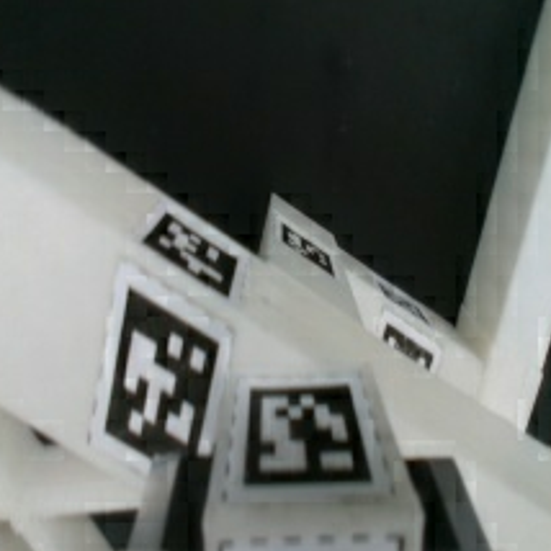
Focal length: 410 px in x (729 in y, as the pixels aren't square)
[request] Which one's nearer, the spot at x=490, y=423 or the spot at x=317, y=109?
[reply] When the spot at x=490, y=423 and the spot at x=317, y=109 are compared by distance to the camera, the closer is the spot at x=490, y=423.
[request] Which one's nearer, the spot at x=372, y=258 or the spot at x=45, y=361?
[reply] When the spot at x=372, y=258 and the spot at x=45, y=361 are compared by distance to the camera, the closer is the spot at x=45, y=361.
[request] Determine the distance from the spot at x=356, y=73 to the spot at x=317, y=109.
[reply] The real-world distance between the spot at x=356, y=73 and the spot at x=317, y=109 is approximately 1.8 centimetres.
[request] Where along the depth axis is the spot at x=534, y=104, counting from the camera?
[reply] In camera coordinates, the spot at x=534, y=104 has a depth of 15.7 centimetres.
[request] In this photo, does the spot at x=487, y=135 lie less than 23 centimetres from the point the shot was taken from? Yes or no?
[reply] yes
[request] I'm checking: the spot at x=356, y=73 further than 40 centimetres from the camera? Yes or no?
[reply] no
